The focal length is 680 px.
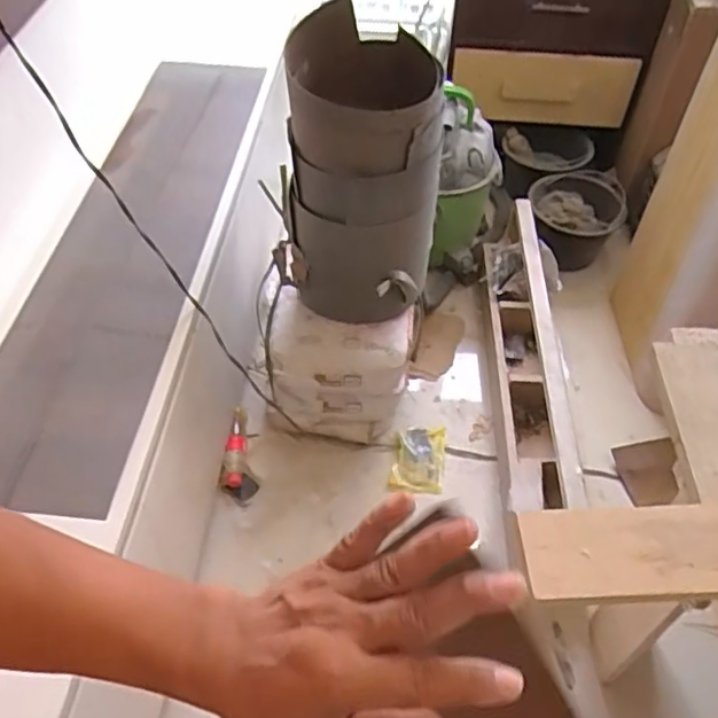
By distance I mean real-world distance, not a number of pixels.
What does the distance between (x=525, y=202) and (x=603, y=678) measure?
106.7 cm

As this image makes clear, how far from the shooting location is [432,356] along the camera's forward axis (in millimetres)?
1747

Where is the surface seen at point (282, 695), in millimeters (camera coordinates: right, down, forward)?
(-35, 155, 313)

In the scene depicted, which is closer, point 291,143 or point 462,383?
point 291,143

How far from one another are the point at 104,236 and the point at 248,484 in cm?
61.7

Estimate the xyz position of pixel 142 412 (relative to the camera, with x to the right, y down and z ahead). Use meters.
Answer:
(-0.328, 0.081, 1.035)

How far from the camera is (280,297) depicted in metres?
1.473

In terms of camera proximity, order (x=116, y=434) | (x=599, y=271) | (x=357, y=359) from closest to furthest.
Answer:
(x=116, y=434) < (x=357, y=359) < (x=599, y=271)

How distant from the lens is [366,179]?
116.2 centimetres

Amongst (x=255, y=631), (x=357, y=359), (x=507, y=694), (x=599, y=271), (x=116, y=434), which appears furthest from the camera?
(x=599, y=271)

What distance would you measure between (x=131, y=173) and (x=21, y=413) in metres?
0.544

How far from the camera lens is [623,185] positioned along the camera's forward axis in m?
1.952

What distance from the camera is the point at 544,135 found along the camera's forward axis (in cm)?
203.0

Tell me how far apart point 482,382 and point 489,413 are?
3.14 inches

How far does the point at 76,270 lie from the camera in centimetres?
112.6

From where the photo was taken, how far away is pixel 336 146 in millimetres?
1137

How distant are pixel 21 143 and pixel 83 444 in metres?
0.454

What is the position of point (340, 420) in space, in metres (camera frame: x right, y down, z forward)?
(-0.041, 0.134, 1.496)

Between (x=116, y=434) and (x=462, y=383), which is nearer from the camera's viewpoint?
(x=116, y=434)

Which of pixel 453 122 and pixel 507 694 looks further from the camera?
pixel 453 122

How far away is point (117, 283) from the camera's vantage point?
1.111m

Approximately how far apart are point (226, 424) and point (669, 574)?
108.2cm

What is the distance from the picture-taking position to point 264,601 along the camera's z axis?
0.350 metres
